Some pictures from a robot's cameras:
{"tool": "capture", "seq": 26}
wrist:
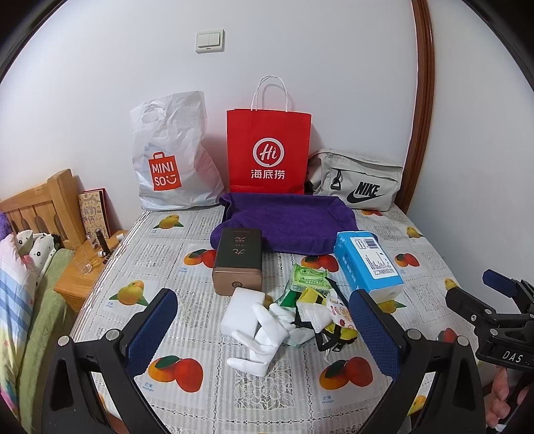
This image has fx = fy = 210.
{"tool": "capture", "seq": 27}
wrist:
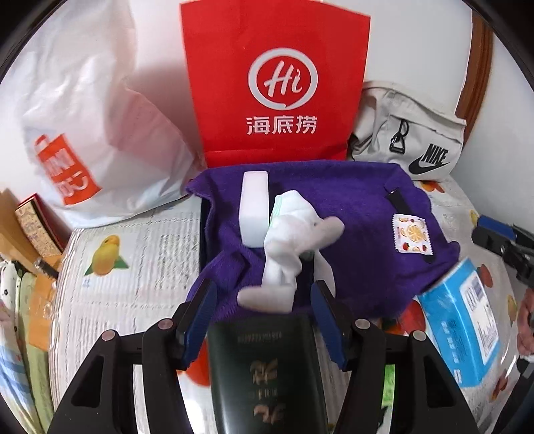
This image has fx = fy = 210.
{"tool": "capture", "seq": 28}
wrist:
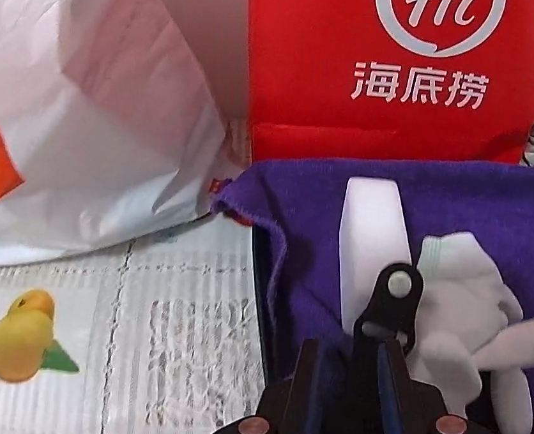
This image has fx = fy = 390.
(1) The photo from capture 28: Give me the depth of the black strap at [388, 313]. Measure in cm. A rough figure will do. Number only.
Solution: 16
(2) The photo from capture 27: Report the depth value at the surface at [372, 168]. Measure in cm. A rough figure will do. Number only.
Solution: 30
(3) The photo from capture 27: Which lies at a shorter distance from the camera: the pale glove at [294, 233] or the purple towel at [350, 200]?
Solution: pale glove
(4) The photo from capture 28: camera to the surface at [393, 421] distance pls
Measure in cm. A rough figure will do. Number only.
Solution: 8
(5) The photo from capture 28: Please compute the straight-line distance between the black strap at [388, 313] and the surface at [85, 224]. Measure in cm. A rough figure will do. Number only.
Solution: 17
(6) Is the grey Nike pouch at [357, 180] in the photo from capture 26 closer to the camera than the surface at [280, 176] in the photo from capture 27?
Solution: no
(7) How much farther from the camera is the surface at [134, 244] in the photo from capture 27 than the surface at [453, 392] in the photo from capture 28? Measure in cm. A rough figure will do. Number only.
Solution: 11
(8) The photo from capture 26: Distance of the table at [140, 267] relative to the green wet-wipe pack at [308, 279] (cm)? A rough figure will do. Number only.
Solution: 34
